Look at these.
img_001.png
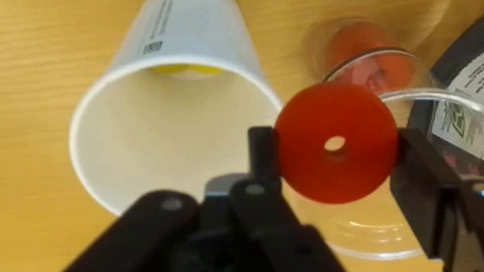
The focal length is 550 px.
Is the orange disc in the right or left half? right
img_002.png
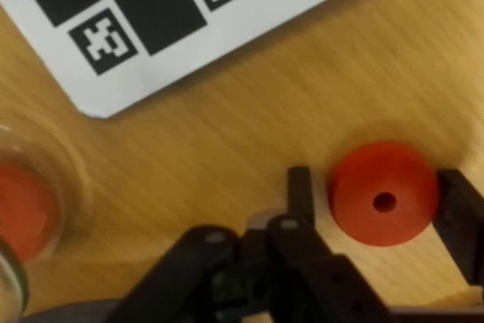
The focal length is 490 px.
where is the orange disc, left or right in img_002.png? right
